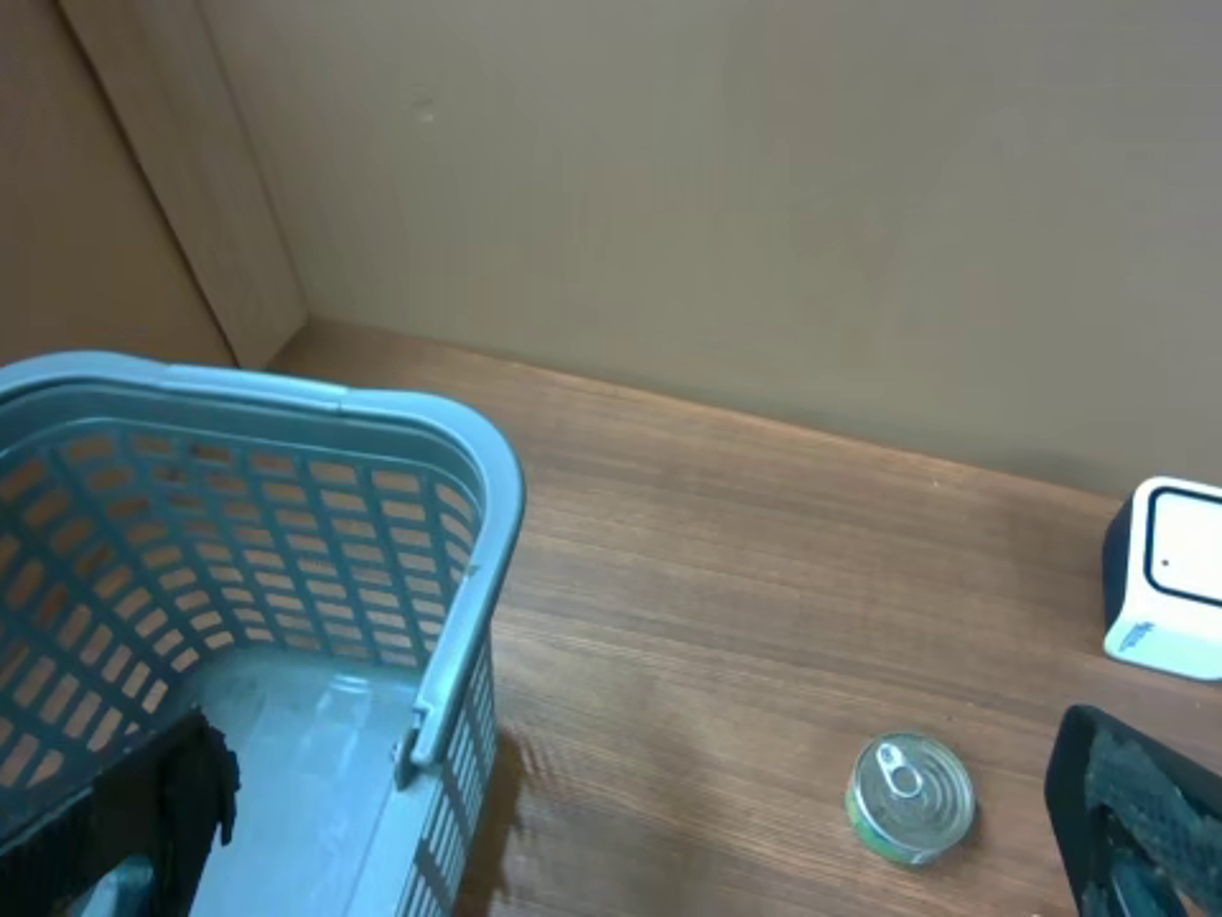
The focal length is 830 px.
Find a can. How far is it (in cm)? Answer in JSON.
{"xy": [910, 798], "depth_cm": 52.0}
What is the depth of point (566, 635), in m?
0.64
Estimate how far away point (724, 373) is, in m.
0.78
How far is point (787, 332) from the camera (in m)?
0.72
